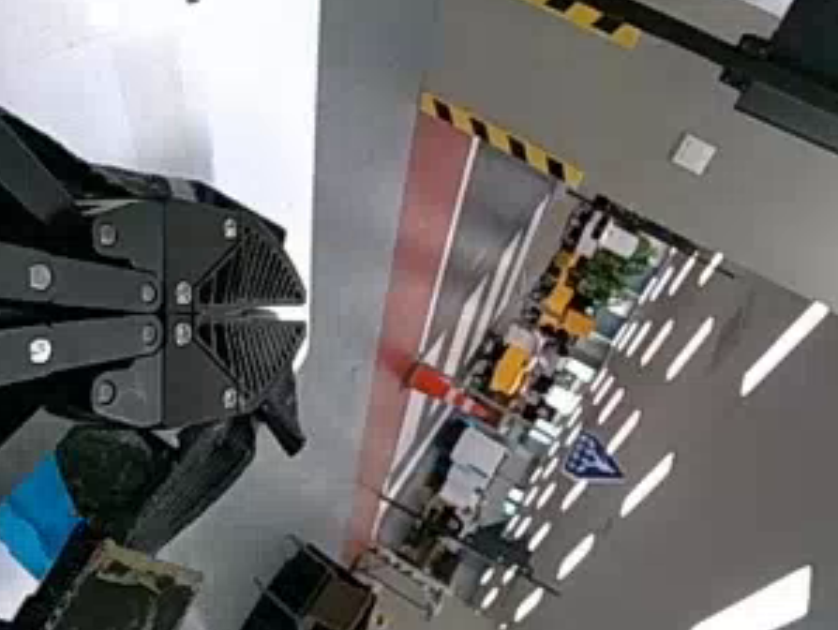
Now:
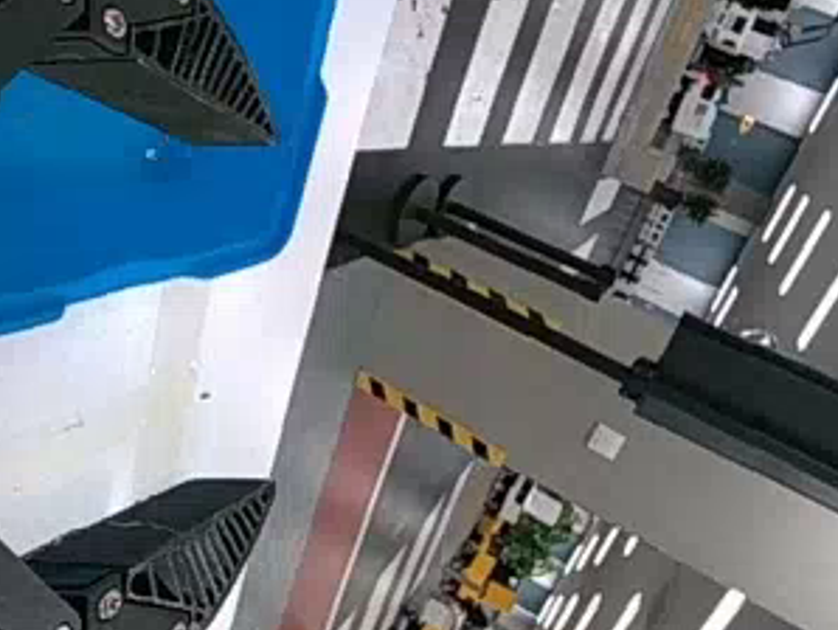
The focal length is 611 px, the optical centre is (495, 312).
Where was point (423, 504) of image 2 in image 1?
[500, 239]
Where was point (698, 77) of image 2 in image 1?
out of view
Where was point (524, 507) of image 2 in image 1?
[600, 242]
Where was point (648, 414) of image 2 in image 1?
[752, 108]
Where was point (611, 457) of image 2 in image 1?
[699, 171]
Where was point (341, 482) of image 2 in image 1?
[417, 219]
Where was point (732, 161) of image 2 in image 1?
out of view
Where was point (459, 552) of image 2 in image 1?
[538, 284]
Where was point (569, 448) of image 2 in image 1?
[653, 164]
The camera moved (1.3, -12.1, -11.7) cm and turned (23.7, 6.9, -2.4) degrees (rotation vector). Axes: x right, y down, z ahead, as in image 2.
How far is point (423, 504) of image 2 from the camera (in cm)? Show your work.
Match in image 1: (500, 239)
Lens distortion: small
With the camera's turn undone = (500, 239) rotated by (-23.7, -6.9, 2.4) degrees = (422, 497)
Shift in y = 497 - 504 = -7 px, too small to triangulate
Estimated depth ≈ 584.2 cm
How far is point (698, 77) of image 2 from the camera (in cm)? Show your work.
Match in image 1: out of view, so can't triangulate
Estimated depth ≈ 856.7 cm
